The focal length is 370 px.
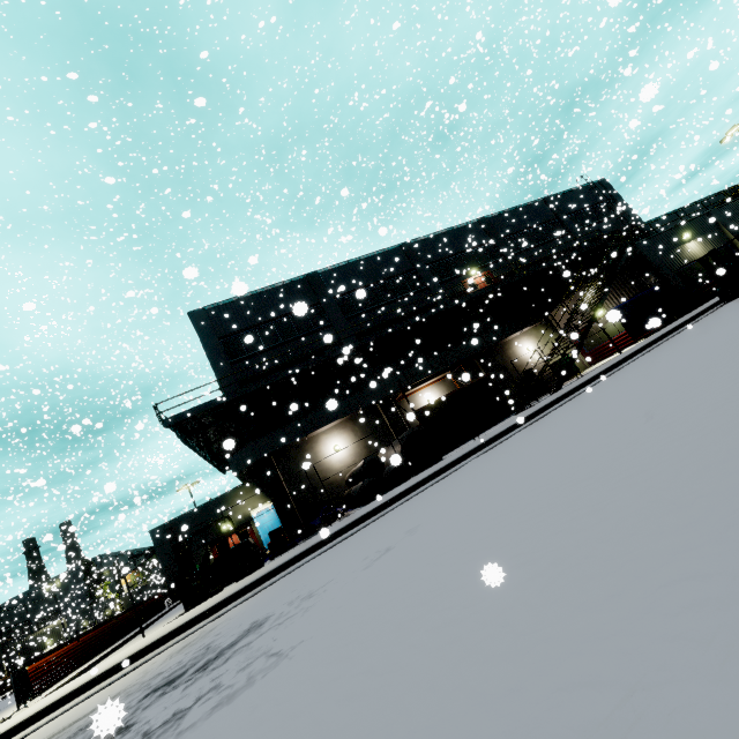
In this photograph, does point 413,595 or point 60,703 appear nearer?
point 413,595

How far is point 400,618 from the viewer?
2.76m

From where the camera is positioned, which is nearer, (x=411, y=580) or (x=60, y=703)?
(x=411, y=580)

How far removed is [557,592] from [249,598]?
28.0 ft

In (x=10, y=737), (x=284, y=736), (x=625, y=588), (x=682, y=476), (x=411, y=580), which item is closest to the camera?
(x=625, y=588)

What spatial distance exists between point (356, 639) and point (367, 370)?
21302 mm

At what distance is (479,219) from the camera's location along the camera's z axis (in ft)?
103

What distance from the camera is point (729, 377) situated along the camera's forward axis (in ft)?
13.8

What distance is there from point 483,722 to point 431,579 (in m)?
1.85

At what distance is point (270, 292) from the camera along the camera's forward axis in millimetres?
25000

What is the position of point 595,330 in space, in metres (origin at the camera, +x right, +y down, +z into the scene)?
(16.13, -2.76, 26.41)

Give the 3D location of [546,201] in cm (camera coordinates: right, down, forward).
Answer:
(1632, -1547, 3403)

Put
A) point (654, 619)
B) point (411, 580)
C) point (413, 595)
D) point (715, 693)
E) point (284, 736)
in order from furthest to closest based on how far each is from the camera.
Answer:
point (411, 580) → point (413, 595) → point (284, 736) → point (654, 619) → point (715, 693)

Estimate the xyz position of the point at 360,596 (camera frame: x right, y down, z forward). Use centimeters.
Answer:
(-9, 237, 386)

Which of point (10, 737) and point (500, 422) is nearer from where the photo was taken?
point (10, 737)

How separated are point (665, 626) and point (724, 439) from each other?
199cm

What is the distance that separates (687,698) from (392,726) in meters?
1.18

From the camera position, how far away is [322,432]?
22.1 metres

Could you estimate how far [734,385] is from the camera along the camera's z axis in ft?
12.4

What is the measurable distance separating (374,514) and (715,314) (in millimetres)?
14366

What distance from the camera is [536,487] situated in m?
4.12

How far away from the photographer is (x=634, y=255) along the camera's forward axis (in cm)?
2194

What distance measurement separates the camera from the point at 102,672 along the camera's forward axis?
7777mm
